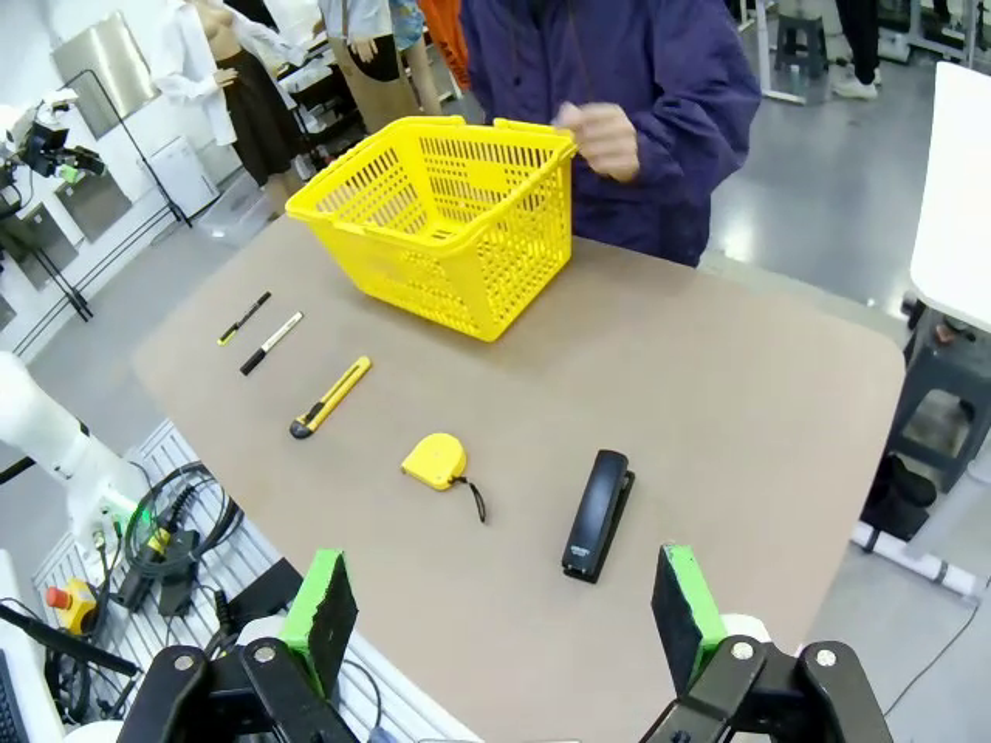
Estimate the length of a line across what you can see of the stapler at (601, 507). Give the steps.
Real size ≈ 12.0 cm
Edge pixels: (576, 578), (620, 454)
Size in the image = √((620 - 576)² + (578 - 454)²) = 132 px
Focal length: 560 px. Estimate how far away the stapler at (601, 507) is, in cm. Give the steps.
Depth = focal length × real size / size in the image = 560 × 12.0 / 132 = 50.9 cm
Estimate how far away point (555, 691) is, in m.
0.43
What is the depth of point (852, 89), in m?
2.62
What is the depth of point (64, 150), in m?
0.70
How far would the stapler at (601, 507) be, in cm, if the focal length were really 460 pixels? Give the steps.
Depth = focal length × real size / size in the image = 460 × 12.0 / 132 = 41.8 cm
